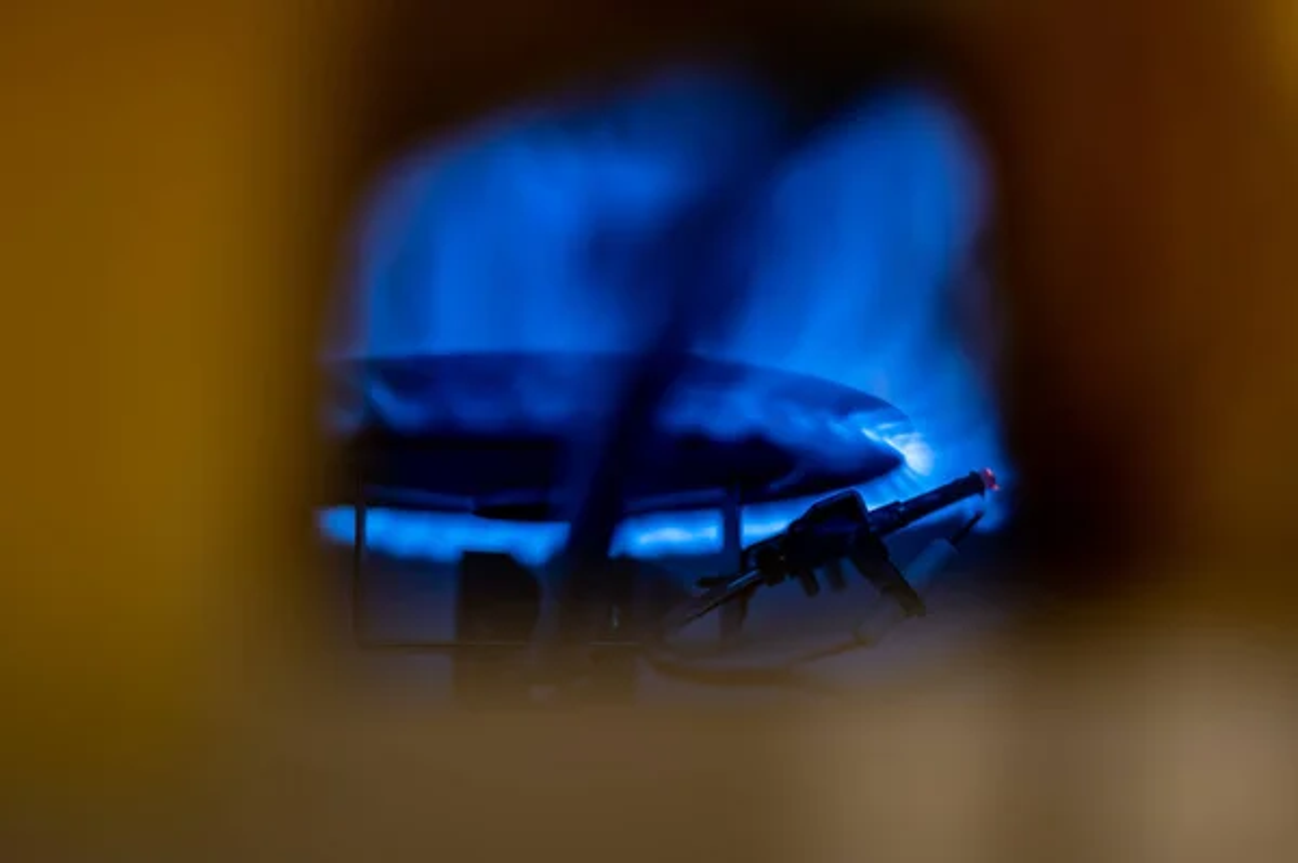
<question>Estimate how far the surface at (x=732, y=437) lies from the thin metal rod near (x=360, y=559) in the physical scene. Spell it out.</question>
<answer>Ten centimetres.</answer>
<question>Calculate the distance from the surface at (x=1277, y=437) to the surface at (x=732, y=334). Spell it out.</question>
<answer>Sixteen centimetres.</answer>
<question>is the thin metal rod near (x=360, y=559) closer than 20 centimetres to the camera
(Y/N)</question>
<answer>N.</answer>
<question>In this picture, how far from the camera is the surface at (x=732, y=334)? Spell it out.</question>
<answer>Forty-nine centimetres.</answer>
